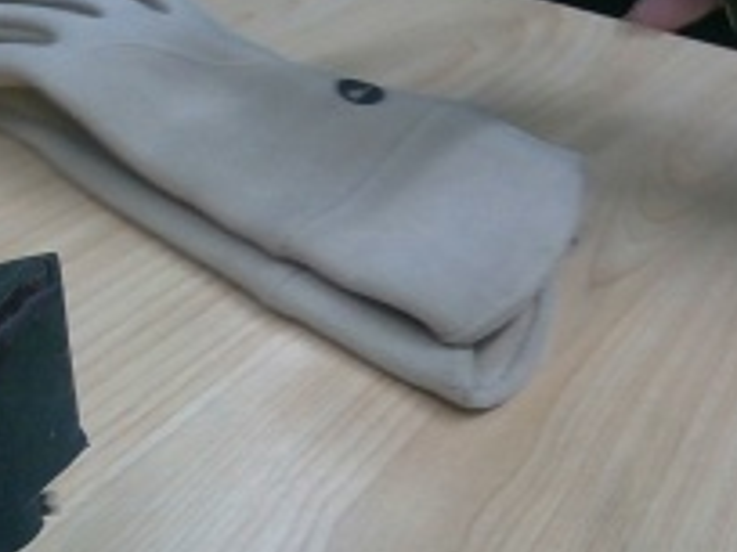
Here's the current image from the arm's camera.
Which is farther from the spot the photo was taken from, point column 670, row 59 or the cuff at column 467, row 236? point column 670, row 59
I'm trying to tell which is farther from the camera, point column 482, row 200 or point column 196, row 478. point column 482, row 200
When you look at this photo, can you tell me which of the two, point column 457, row 19 or point column 630, row 524, is positioned farther away from the camera that took it? point column 457, row 19
Check whether the distance from the camera to point column 496, row 441 exceeds 400 mm. no
